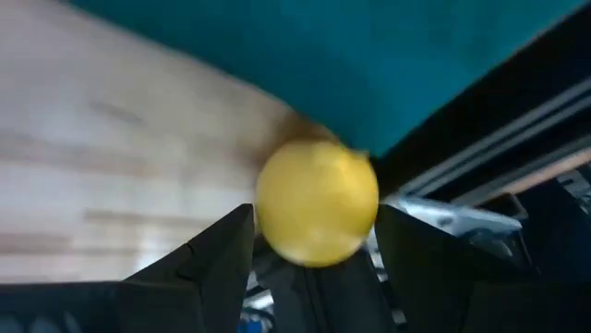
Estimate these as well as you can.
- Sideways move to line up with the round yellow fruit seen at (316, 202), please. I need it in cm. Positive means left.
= 0.4
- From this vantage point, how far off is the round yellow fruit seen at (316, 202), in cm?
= 9.3
